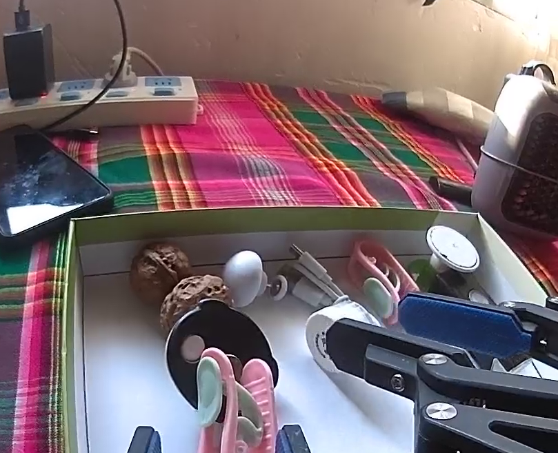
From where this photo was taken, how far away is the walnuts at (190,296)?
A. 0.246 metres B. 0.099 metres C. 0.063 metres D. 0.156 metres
D. 0.156 metres

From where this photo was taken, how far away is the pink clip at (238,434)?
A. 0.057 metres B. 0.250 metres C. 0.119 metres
C. 0.119 metres

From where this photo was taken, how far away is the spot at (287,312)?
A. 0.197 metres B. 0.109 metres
A. 0.197 metres

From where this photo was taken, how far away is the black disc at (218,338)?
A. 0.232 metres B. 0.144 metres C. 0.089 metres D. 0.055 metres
B. 0.144 metres

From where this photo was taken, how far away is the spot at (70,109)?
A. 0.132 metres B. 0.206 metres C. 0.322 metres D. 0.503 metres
C. 0.322 metres

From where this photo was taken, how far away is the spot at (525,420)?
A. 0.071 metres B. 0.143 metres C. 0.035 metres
A. 0.071 metres

